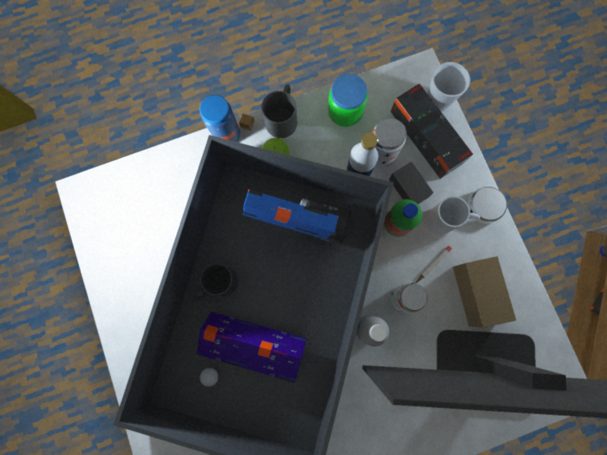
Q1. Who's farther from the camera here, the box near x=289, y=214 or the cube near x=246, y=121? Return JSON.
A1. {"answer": "cube"}

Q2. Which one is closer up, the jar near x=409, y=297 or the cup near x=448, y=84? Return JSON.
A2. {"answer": "jar"}

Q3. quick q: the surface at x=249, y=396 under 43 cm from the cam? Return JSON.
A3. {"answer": false}

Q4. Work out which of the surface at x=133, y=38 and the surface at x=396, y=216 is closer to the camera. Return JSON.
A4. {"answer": "surface at x=396, y=216"}

